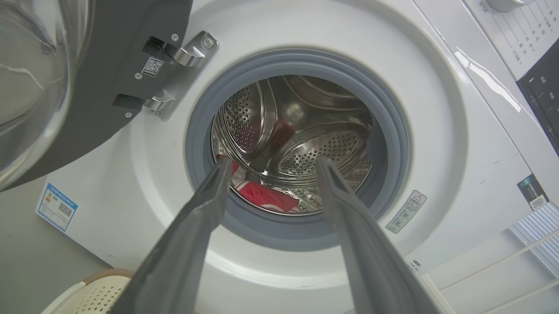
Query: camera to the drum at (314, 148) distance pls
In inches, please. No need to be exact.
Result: Close to 29 in.
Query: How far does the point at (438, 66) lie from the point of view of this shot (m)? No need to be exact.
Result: Around 0.25 m.
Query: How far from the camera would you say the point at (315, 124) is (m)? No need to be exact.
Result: I'd say 0.71 m.
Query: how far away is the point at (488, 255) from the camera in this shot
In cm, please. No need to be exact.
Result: Looks like 141 cm.
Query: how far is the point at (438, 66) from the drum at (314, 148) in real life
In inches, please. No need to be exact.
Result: About 20 in apart.
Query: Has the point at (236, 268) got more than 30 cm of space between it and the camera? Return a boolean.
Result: true
